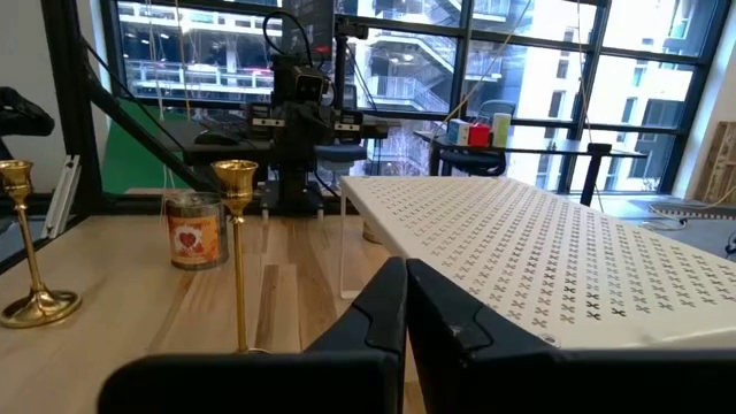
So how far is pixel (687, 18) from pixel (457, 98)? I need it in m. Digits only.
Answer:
2.93
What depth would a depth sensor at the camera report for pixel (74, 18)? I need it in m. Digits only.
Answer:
0.59
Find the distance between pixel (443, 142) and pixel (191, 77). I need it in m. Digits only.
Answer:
2.31
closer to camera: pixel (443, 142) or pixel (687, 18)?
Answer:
pixel (443, 142)
